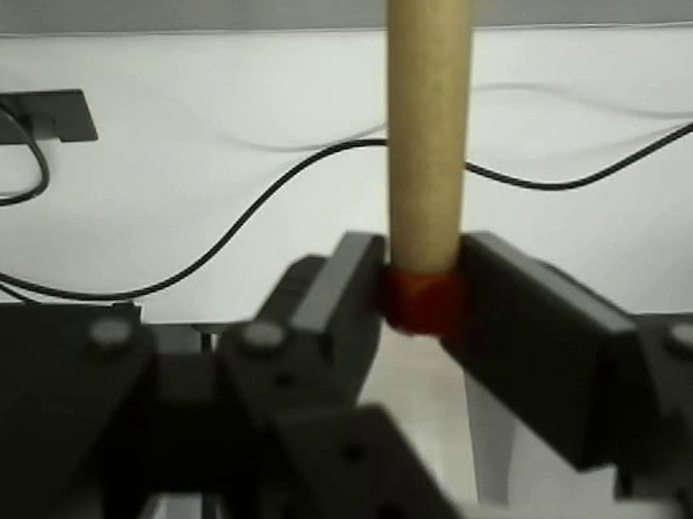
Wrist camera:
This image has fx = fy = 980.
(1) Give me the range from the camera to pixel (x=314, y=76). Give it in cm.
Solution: Approximately 63.5 cm.
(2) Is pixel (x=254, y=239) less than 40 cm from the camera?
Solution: No.
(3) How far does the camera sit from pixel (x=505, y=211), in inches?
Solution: Approximately 34.6 in.
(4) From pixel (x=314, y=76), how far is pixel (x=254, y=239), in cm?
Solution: Approximately 29.7 cm.
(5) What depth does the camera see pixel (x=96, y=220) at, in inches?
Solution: Approximately 33.4 in.
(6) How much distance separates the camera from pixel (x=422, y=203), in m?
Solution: Approximately 0.158 m.
